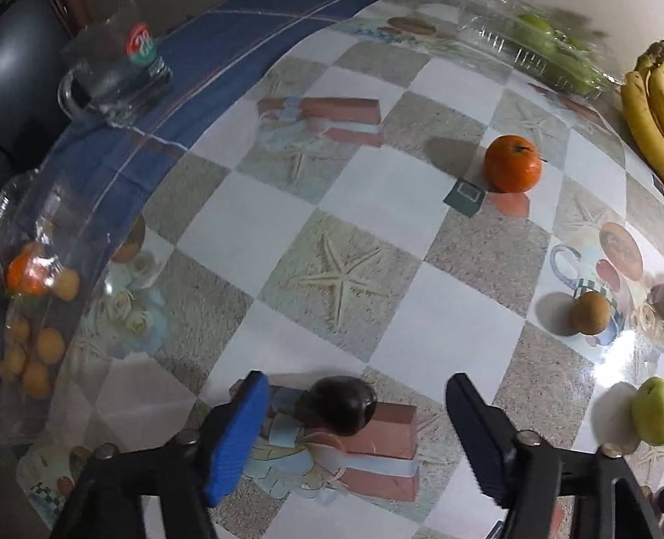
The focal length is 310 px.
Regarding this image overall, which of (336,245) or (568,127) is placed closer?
(336,245)

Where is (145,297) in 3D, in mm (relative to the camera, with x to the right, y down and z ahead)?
(-116, 15, 164)

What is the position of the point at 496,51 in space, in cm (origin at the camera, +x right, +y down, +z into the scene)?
(16.5, -23.6, 22.9)

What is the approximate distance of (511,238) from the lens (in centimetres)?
15.8

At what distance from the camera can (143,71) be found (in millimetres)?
202

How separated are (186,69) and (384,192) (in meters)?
0.262

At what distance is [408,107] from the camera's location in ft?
0.640

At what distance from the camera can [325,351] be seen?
146 millimetres

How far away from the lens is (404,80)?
0.204 m

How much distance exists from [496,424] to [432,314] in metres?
0.081

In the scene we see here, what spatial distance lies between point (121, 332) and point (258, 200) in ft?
0.396

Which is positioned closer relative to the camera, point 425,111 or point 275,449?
point 275,449

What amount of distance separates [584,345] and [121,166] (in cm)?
36.1

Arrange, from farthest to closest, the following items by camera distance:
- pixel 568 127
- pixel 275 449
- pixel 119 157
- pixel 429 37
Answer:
pixel 429 37 > pixel 119 157 > pixel 568 127 > pixel 275 449

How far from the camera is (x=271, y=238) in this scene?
0.169 m

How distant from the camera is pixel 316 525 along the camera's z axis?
11.4 cm

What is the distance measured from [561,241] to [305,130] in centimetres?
18.3

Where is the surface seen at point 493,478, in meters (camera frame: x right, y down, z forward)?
(0.042, 0.054, 0.058)

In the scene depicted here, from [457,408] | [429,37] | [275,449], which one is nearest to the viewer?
[457,408]

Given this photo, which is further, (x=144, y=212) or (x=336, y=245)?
(x=144, y=212)

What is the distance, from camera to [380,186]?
0.574ft

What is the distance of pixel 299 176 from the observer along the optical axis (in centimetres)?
18.2

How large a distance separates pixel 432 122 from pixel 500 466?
20.4cm
